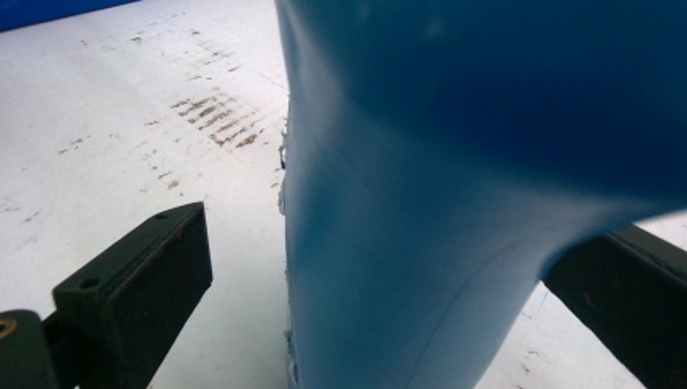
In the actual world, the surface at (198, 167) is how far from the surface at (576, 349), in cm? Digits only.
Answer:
21.5
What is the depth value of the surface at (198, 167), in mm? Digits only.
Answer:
211
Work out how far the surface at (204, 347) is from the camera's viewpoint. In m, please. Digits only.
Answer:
0.142
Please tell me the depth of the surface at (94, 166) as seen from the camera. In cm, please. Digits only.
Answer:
20.5
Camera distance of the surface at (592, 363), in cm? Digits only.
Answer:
15.0
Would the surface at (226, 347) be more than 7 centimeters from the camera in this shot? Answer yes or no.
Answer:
Yes
